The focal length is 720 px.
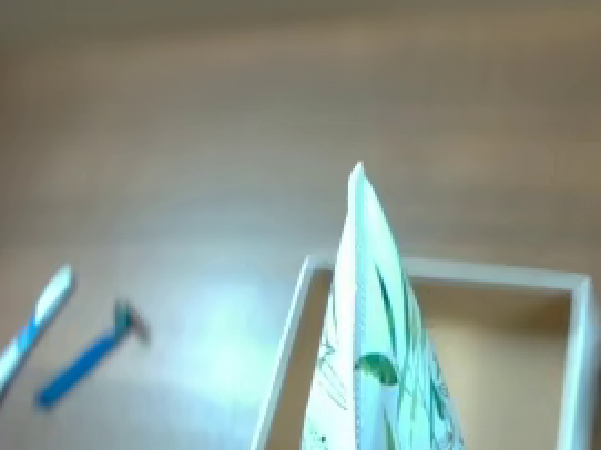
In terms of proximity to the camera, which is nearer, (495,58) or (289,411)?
(289,411)

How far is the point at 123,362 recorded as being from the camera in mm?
653

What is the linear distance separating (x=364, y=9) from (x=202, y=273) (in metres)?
0.297

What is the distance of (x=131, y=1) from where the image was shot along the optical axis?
0.795 m

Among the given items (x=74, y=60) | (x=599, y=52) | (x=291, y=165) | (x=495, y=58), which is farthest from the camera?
(x=74, y=60)

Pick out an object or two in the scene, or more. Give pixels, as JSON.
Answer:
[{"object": "white tube", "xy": [382, 344]}]

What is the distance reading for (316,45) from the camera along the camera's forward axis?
2.404ft

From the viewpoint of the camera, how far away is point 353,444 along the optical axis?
0.091 m

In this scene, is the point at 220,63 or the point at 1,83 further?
the point at 1,83

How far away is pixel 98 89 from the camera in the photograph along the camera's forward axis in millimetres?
850

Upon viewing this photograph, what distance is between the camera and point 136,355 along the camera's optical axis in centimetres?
65.1

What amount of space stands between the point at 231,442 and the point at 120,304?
0.183 meters

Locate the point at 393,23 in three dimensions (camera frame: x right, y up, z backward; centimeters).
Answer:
(9.3, 19.8, -70.0)

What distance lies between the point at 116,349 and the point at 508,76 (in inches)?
16.65

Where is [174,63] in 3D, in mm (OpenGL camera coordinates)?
(-135, 178, -814)

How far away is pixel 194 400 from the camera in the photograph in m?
0.604

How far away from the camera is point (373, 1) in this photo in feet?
2.254

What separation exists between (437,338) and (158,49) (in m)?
0.491
